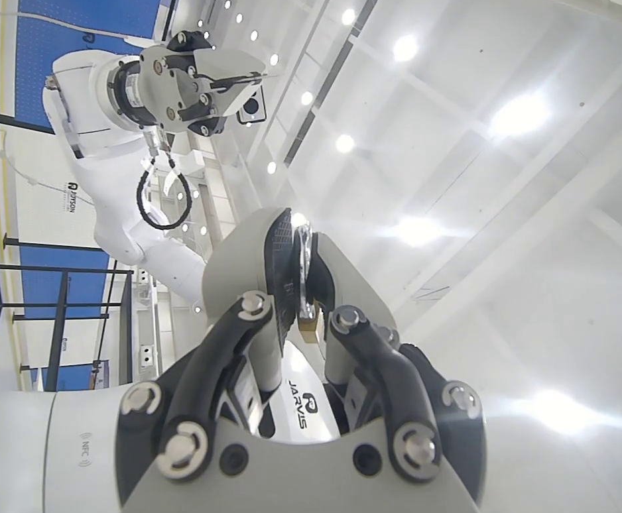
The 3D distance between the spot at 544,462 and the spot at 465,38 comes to 816.9 centimetres.
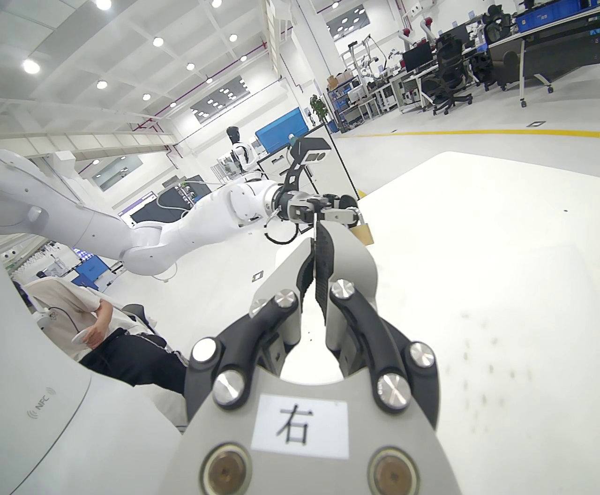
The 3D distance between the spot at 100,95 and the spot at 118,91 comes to 36.2 centimetres.
